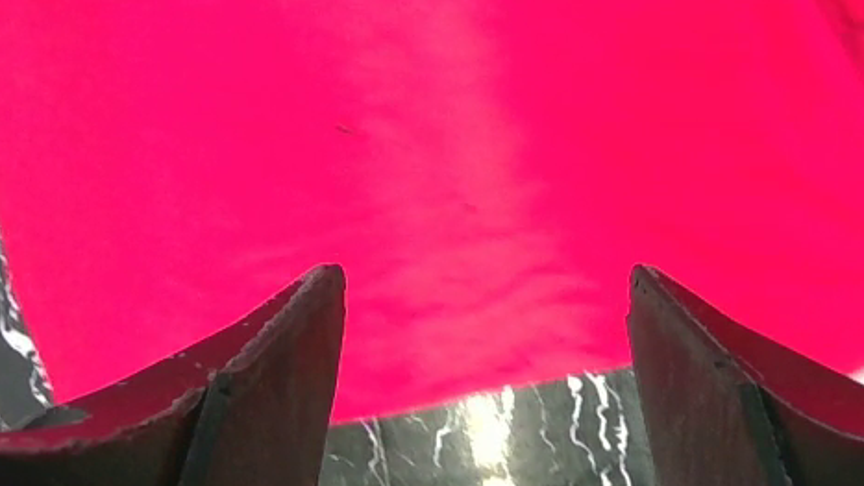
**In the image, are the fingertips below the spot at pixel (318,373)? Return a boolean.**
False

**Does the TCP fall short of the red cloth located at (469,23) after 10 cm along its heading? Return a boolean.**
True

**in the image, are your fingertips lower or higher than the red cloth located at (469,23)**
Lower

